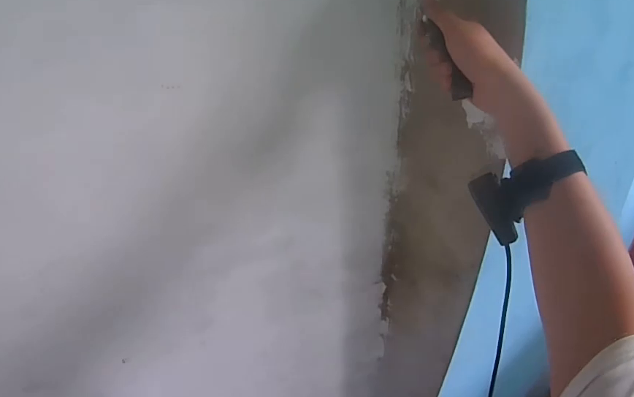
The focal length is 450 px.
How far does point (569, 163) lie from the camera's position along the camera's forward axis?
0.341 metres

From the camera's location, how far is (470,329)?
2.334ft

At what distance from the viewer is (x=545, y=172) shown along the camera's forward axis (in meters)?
0.346

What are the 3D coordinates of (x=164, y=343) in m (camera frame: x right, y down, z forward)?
(-0.256, 0.255, 0.718)

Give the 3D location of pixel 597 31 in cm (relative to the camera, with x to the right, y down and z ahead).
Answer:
(35.8, -19.5, 45.8)

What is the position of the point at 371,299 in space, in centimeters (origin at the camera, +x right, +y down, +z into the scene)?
(11.0, 20.5, 89.4)

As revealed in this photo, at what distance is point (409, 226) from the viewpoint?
2.384 feet

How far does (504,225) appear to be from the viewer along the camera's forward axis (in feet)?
1.291

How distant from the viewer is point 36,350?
0.602 metres

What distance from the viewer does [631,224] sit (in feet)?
5.423

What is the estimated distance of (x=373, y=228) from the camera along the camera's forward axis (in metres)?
0.779

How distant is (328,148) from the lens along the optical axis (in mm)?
641
